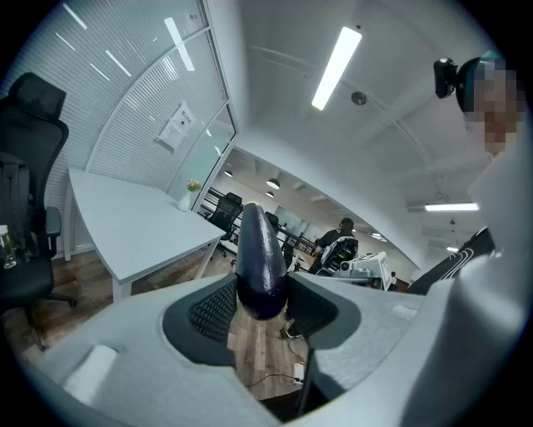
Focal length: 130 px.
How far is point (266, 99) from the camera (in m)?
2.62
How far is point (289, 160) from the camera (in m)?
2.80
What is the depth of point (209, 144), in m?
2.01
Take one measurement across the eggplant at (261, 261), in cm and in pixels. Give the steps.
Real span: about 4.1 cm
Edges: (236, 261), (284, 261)
Span in pixels = 284 - 236 = 48 px
